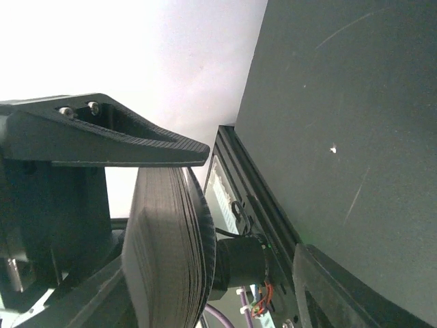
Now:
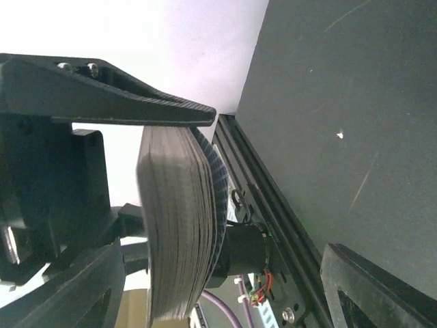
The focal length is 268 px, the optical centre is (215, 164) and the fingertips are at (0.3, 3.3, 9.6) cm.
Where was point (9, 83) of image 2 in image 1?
[13, 133]
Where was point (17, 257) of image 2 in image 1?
[20, 286]
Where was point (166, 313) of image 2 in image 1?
out of view
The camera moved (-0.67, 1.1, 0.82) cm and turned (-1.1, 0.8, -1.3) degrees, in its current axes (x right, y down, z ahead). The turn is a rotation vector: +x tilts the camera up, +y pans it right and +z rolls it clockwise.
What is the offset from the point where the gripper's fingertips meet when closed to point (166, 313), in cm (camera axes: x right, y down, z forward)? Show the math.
Same point in image 1: out of view, so can't triangulate
Depth ~ 8.8 cm
Right of the camera = (x - centre x) * depth / focal length = (166 - 215) * 8.8 / 268 = -1.6 cm
Down from the camera = (y - centre y) * depth / focal length = (313 - 164) * 8.8 / 268 = 4.9 cm
Offset = (right, down, depth) - fingertips = (-1.6, 4.9, 8.8) - (0.3, 3.3, 9.6) = (-1.9, 1.6, -0.8) cm
If I closed now, would that point be between the fingertips? maybe
